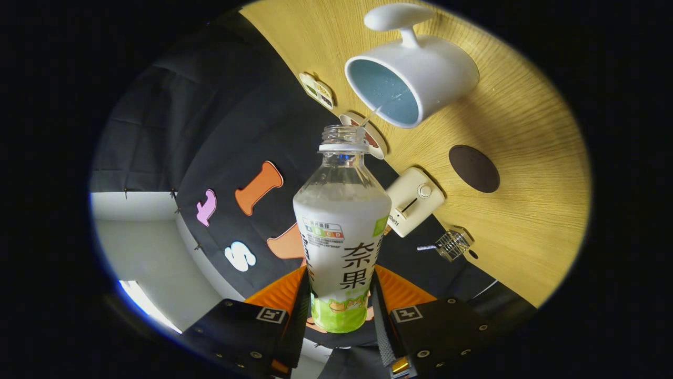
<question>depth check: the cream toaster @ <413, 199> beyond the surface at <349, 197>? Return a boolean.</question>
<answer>true</answer>
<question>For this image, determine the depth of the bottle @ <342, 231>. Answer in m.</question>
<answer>0.08 metres</answer>
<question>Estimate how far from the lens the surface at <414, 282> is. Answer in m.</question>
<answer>0.58 metres</answer>
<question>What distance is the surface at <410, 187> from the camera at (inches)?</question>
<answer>13 inches</answer>
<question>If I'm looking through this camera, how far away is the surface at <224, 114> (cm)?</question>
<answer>74 centimetres</answer>
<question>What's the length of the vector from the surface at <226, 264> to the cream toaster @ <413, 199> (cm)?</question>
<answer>109 centimetres</answer>
